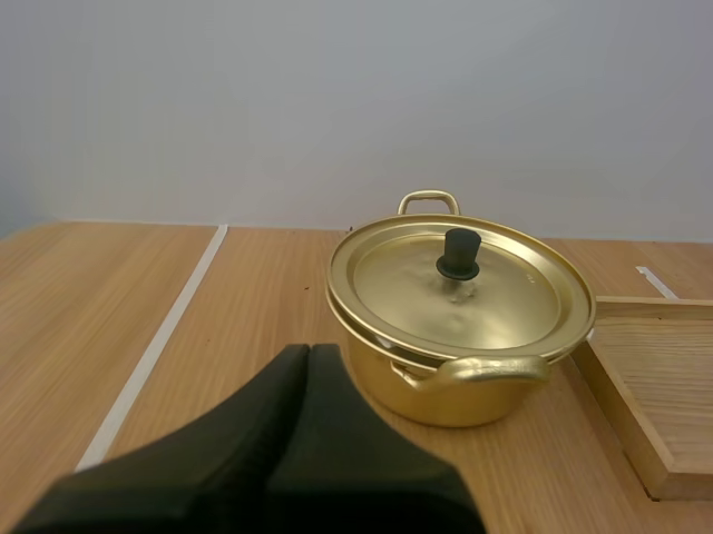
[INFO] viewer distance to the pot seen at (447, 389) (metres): 0.207
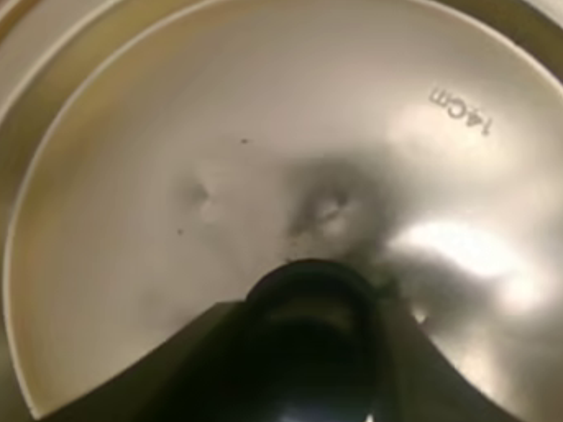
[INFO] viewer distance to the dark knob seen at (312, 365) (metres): 0.109
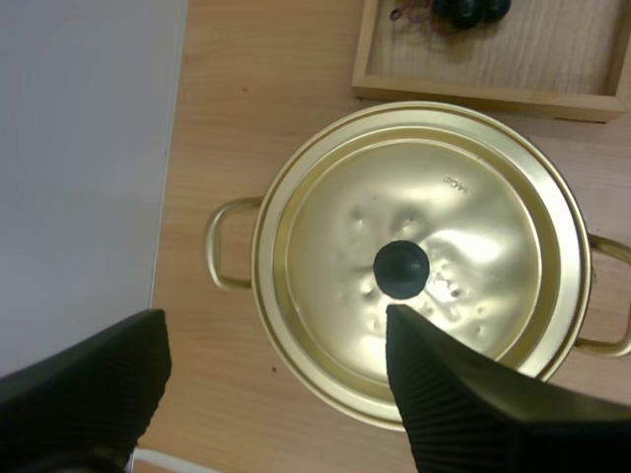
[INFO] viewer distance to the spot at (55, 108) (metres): 0.213
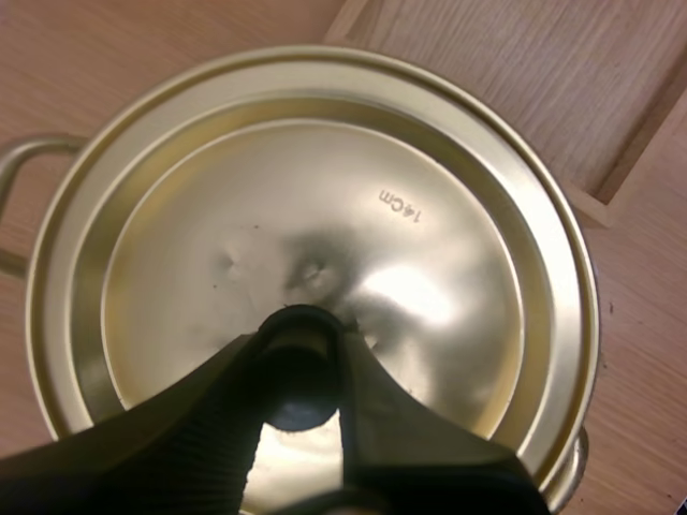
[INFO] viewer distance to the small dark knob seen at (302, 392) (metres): 0.106
